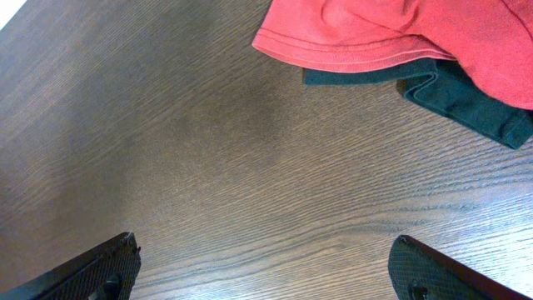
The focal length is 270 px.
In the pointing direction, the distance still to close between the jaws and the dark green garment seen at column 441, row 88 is 11.7 cm.
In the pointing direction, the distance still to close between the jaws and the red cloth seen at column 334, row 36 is 15.8 cm.
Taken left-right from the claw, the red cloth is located 5.4 cm right.
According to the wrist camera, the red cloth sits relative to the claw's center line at 6.4 cm up.
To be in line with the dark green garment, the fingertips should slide 12.3 cm right.
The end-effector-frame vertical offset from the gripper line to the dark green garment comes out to 3.2 cm up.
